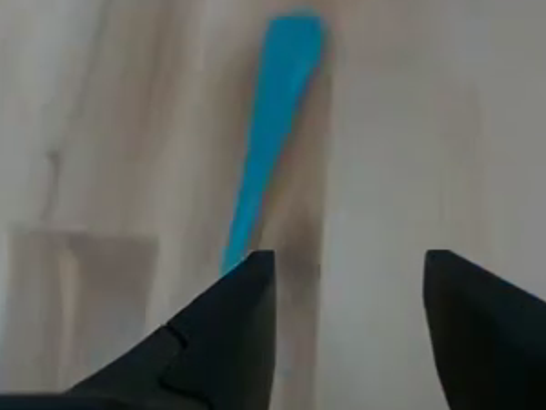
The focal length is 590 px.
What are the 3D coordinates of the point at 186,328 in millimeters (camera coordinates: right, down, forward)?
(-11, 15, 75)

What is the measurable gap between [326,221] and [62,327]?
0.074m

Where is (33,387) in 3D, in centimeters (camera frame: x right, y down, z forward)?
(-5.8, 4.4, 14.9)

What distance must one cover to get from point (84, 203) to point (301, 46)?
0.081 meters

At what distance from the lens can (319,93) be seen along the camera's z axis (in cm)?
17.7

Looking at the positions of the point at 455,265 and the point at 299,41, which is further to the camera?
the point at 299,41

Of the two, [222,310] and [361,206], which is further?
[361,206]

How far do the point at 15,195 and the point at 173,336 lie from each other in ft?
0.378

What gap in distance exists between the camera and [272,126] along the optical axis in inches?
6.84

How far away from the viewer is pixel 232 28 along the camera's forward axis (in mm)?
188

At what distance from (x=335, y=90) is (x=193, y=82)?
4.4 cm

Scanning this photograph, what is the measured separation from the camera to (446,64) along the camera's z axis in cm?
18.0

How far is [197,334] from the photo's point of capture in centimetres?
7.3

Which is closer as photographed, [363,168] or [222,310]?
[222,310]

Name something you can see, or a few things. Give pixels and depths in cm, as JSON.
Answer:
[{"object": "handle", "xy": [262, 132], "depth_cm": 17.3}]

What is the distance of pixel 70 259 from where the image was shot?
16.1 centimetres

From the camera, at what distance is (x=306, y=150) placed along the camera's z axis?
0.558 ft

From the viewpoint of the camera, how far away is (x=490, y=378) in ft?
0.259
